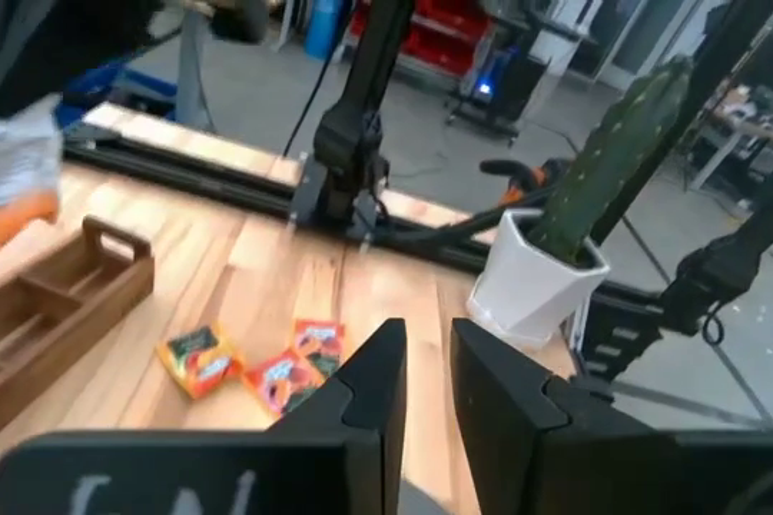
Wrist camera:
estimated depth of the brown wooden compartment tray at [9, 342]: 39 centimetres
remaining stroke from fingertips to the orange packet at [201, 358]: 29 centimetres
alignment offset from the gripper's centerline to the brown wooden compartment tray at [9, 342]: 33 centimetres to the left, 14 centimetres down
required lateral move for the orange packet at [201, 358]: Left
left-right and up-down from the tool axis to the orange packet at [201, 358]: 19 centimetres to the left, 18 centimetres down
